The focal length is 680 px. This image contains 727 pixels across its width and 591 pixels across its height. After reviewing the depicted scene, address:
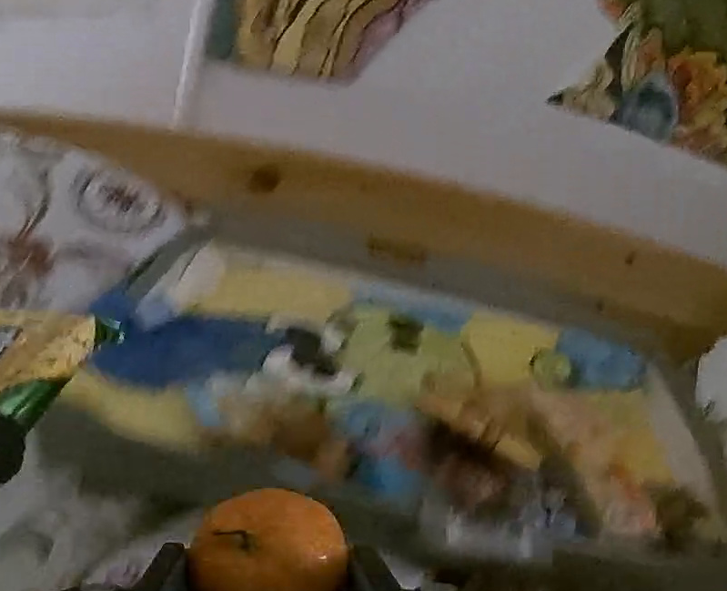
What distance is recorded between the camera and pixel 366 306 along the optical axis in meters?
0.49

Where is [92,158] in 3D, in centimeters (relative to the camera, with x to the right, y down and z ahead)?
(-18.7, -10.1, 44.9)

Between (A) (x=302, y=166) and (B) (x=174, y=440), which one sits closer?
(B) (x=174, y=440)

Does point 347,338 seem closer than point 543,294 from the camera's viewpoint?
Yes

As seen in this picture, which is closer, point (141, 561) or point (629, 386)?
point (141, 561)

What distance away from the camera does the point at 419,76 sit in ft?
1.82

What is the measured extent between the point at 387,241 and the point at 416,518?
28.7 cm

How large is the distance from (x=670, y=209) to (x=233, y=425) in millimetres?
446

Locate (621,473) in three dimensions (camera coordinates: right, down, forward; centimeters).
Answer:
(12.8, 8.2, 30.7)

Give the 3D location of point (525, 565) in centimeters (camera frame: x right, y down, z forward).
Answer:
(7.2, 11.2, 26.9)

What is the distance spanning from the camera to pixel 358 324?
1.535 feet

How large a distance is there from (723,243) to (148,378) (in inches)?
19.79

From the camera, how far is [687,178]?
0.55 m

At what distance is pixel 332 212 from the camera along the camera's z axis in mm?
515

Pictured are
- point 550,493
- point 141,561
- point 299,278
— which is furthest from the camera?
point 299,278

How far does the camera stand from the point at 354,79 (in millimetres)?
558

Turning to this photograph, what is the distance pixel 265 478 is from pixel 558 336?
11.65 inches

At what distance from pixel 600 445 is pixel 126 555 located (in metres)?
0.24

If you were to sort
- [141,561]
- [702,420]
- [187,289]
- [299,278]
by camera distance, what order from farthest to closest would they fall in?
[299,278], [187,289], [702,420], [141,561]

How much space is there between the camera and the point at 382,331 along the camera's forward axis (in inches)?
18.28

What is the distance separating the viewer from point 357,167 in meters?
0.51

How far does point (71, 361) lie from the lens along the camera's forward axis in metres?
0.19

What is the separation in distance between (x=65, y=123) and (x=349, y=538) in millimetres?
410
